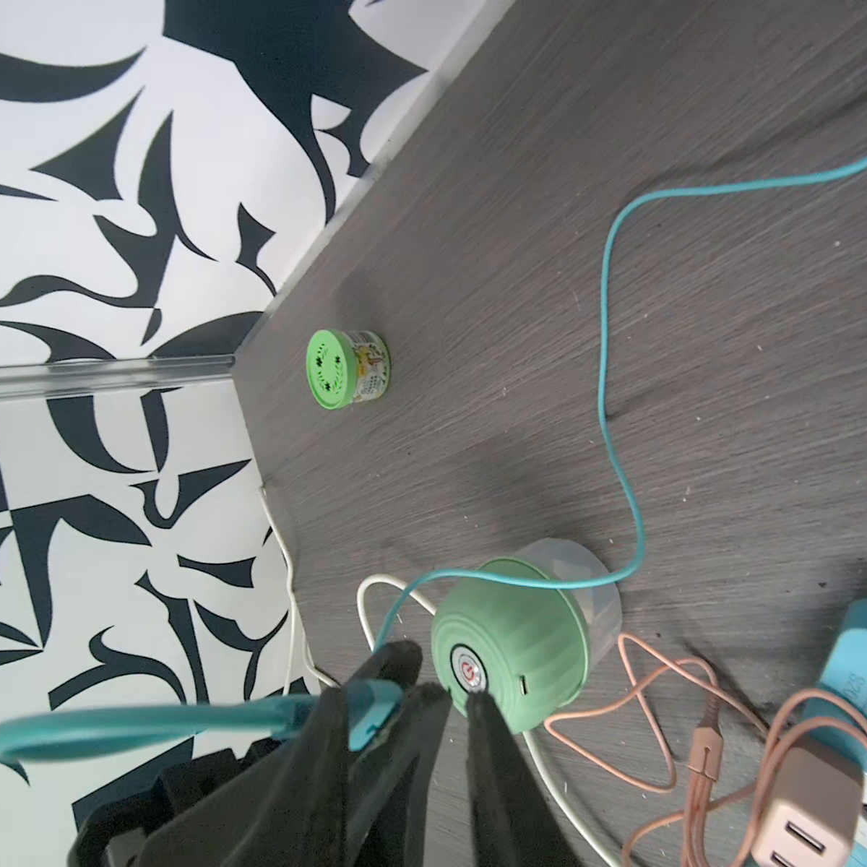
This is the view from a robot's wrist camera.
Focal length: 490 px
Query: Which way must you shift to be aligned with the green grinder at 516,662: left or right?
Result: right
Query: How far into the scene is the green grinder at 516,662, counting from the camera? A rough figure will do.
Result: roughly 10in
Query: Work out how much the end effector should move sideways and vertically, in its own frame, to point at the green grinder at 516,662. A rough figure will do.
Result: right by 2in; down by 5in
